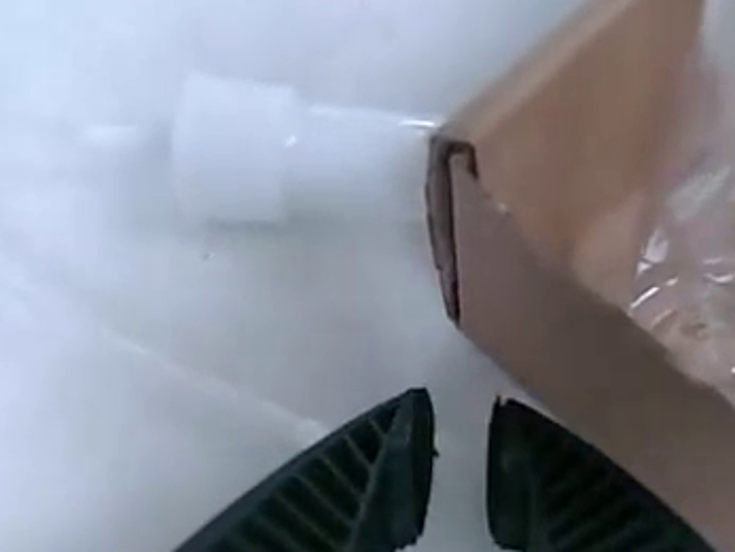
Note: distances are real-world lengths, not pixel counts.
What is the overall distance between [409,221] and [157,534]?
68 mm

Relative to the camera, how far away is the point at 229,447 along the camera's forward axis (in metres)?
0.155

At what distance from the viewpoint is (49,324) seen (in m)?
0.168

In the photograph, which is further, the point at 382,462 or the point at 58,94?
the point at 58,94

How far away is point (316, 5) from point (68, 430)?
9.8 cm

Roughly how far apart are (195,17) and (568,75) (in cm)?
10.0

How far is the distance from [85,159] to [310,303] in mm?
52

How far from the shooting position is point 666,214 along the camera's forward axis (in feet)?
0.552

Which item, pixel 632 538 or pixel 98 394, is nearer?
pixel 632 538

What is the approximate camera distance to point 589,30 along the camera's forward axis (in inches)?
4.91

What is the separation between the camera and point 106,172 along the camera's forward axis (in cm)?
18.3

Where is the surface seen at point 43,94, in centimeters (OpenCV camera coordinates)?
(-6.1, -3.4, 19.3)

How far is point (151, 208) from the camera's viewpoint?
17.8cm

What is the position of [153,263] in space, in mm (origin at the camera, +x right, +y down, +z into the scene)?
(-37, -2, 173)

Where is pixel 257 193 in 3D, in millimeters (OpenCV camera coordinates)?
(-20, -15, 179)

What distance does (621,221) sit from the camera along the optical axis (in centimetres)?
16.6

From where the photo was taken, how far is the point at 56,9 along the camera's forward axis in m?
0.204

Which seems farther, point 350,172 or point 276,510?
point 350,172

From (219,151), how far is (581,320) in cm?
8.9

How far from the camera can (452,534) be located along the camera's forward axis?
145 millimetres

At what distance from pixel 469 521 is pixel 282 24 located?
0.109 metres
